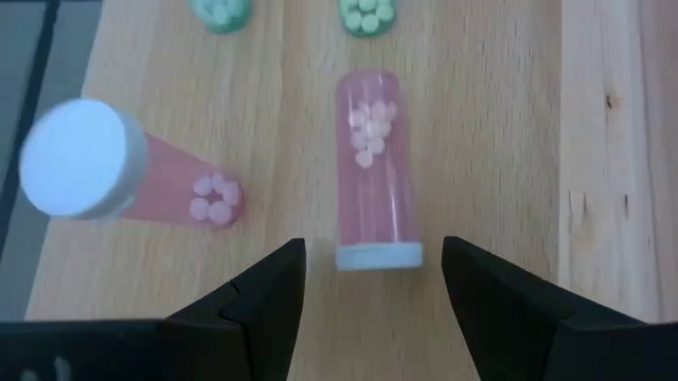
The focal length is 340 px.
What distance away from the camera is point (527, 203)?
0.113m

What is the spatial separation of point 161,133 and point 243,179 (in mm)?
42

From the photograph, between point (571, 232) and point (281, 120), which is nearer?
point (281, 120)

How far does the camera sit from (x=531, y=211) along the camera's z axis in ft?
0.370

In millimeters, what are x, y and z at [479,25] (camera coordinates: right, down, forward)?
(51, -63, 127)

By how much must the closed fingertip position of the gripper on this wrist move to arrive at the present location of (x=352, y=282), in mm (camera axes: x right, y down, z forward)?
(-7, 11, 8)

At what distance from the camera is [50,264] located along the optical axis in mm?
137

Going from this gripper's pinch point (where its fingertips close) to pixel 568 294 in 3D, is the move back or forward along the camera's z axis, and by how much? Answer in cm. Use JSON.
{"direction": "back", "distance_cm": 4.2}

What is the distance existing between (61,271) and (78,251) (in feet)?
0.034

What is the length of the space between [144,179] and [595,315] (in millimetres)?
94

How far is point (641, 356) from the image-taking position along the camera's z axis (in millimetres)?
43

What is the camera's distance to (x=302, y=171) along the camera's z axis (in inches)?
5.02

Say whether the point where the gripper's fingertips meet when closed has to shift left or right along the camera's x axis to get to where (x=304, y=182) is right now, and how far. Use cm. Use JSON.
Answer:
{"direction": "left", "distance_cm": 2.4}

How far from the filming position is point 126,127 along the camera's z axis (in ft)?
0.240

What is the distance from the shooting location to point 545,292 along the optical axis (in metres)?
0.068

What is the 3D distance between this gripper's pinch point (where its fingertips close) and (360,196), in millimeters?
23

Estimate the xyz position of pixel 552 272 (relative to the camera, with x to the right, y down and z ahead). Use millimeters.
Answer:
(67, 25, 109)

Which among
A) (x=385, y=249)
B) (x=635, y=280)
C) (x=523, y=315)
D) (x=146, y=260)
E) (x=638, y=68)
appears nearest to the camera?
(x=523, y=315)

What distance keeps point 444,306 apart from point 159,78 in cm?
14.4

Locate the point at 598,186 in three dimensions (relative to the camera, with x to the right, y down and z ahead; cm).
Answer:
(18.4, -0.5, 24.5)

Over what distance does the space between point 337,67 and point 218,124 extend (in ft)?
0.171

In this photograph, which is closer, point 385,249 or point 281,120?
point 385,249

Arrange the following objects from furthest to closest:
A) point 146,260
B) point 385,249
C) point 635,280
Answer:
point 635,280
point 146,260
point 385,249

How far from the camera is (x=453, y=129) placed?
0.121 meters

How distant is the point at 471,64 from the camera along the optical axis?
4.90 inches

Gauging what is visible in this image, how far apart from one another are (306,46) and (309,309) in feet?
0.330
